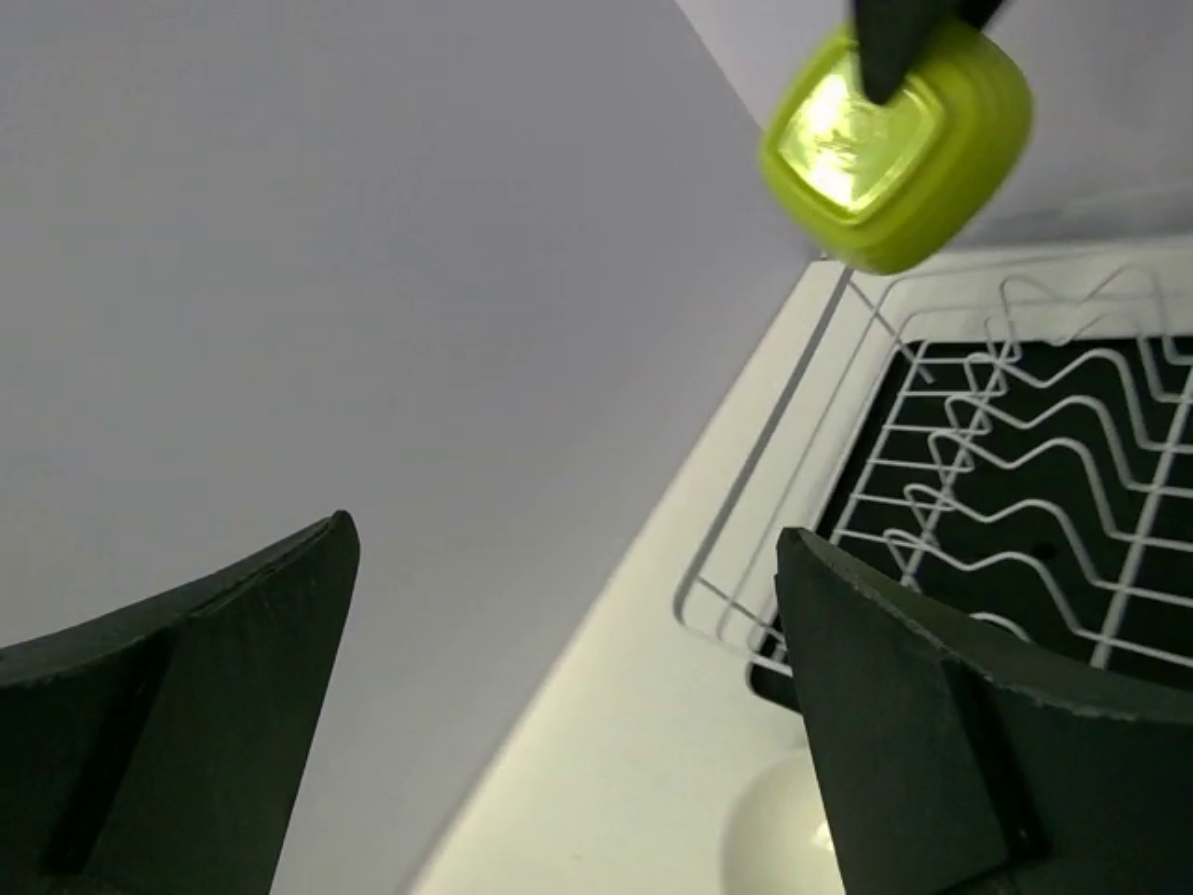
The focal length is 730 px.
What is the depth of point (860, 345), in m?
0.669
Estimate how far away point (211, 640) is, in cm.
9.4
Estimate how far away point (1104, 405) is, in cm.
43.0
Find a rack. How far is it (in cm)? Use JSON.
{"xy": [979, 427], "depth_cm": 47.7}
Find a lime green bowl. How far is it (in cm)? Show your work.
Position in the image: (884, 181)
Endpoints: (812, 58), (978, 208)
Apparent size = sqrt((978 - 812)**2 + (208 - 58)**2) = 224 px
Physical size ~ 9.1 cm
Distance = focal length * physical size / apparent size = 730 * 9.1 / 224 = 29.7 cm
